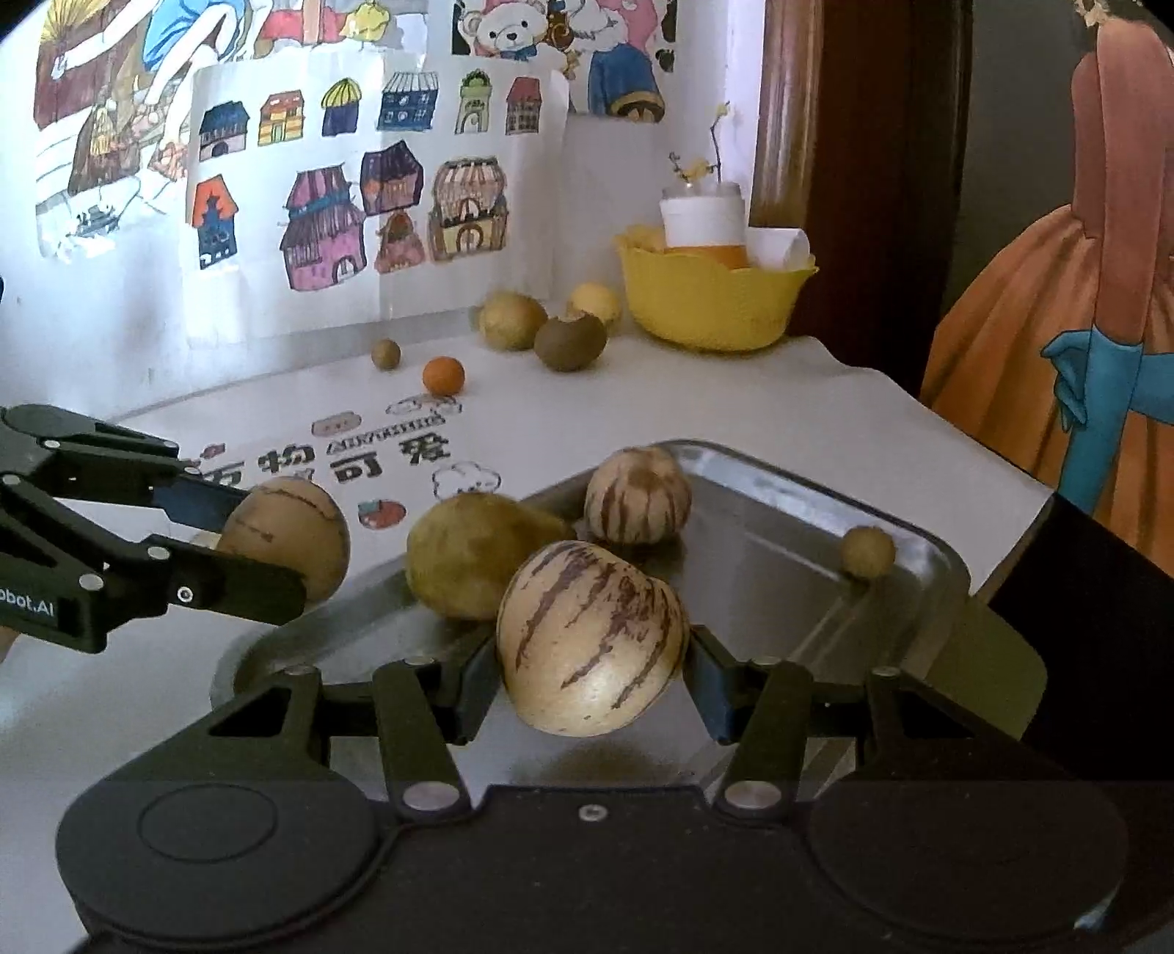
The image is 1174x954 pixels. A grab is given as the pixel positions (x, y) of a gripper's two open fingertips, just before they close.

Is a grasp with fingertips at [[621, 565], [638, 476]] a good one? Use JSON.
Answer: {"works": true}

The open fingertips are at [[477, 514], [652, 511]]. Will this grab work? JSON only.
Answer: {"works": false, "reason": "finger_hits_object"}

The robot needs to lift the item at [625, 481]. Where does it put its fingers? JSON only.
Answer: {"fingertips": [[548, 516], [720, 513]]}

